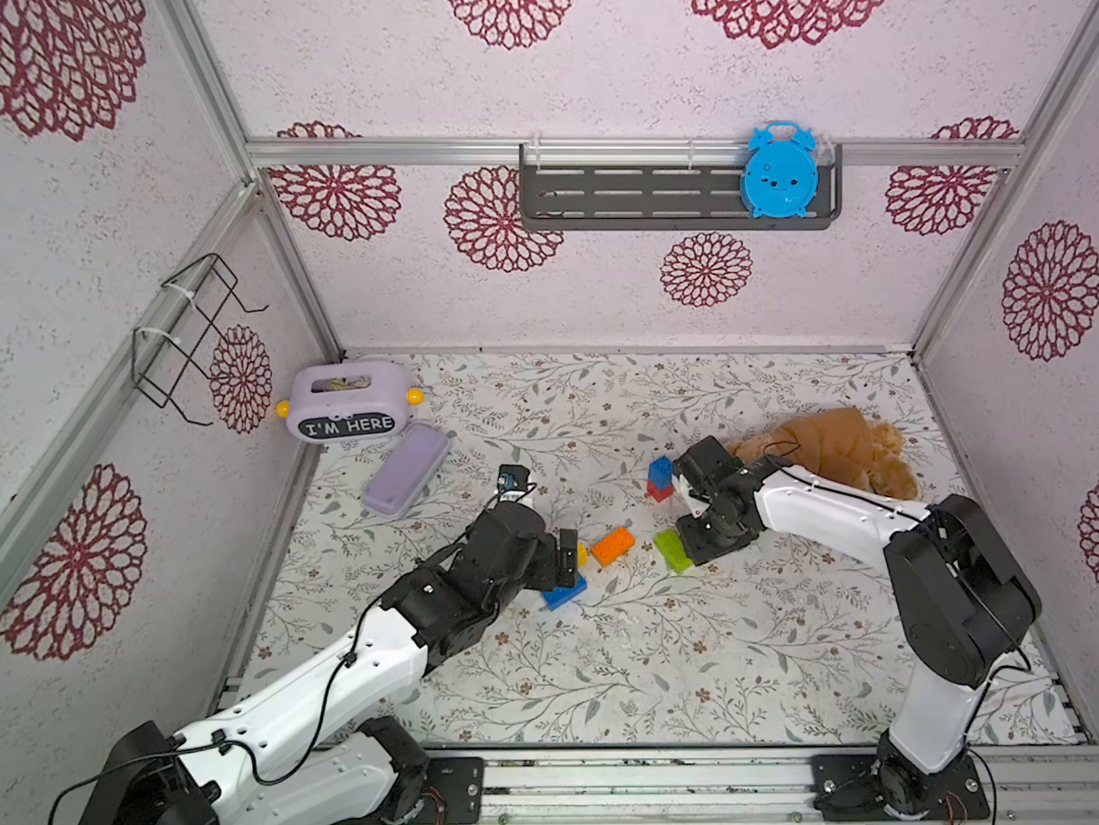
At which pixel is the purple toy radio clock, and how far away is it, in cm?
(358, 400), 104.0 cm
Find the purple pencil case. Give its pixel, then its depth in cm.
(398, 480), 101.1 cm
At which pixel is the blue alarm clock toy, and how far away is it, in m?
(779, 173), 0.904 m
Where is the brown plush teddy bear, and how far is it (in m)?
(872, 456), 0.978 m
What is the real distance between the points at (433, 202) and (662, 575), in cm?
71.0
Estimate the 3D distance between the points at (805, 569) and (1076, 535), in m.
0.377
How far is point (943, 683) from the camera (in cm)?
54.7
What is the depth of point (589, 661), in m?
0.860
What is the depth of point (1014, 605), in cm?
50.5
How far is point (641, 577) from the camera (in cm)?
93.6
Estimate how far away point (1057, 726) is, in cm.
80.7
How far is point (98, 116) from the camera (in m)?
0.692
